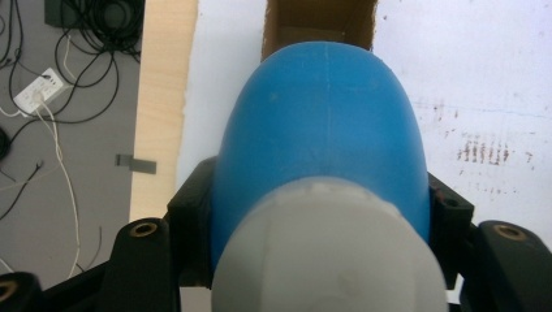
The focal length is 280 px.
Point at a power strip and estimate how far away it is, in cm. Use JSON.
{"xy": [48, 86], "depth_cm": 112.3}
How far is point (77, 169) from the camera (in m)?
1.155
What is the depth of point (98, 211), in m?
1.164
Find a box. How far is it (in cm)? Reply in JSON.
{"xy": [301, 21], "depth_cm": 38.7}
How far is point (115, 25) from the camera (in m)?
1.063
